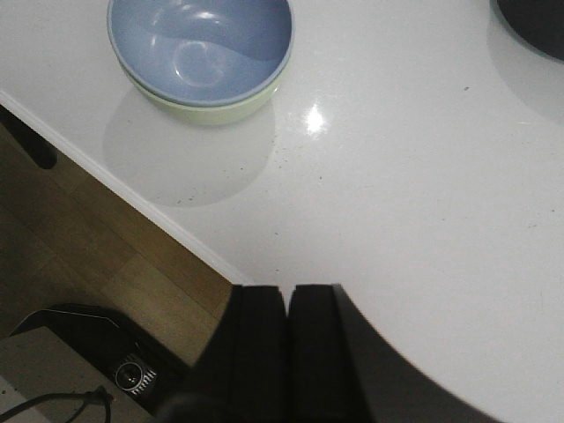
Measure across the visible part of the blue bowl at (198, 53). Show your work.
Real size ≈ 12.2 cm
Opposite edges: (115, 53), (289, 53)
Apparent size = 289 - 115 = 174 px
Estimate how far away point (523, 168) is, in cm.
37.5
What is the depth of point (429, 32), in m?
0.426
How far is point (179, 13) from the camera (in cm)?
36.3
